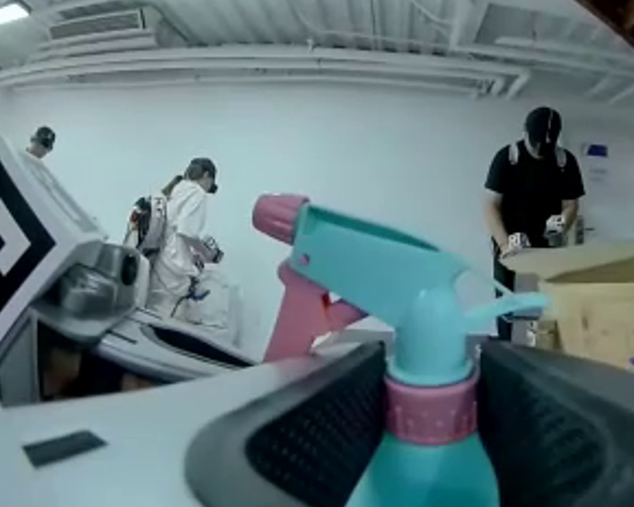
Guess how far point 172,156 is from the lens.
9.6ft.

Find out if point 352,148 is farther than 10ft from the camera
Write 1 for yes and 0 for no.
0

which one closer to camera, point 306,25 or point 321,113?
Point 306,25.

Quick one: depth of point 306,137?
8.7ft.

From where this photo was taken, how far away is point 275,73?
8.5ft.

